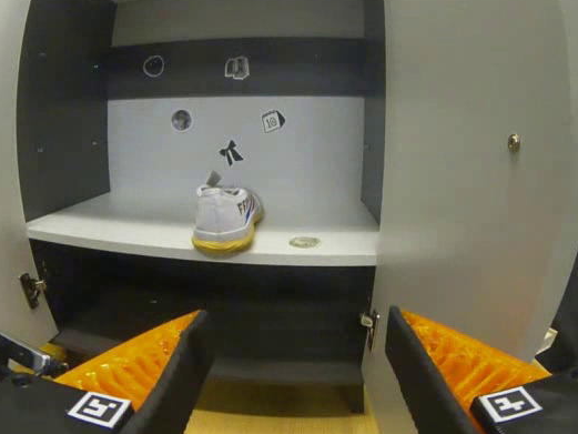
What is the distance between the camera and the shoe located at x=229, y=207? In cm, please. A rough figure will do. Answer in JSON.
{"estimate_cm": 35}
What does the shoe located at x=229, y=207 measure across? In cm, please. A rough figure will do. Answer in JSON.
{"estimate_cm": 7}
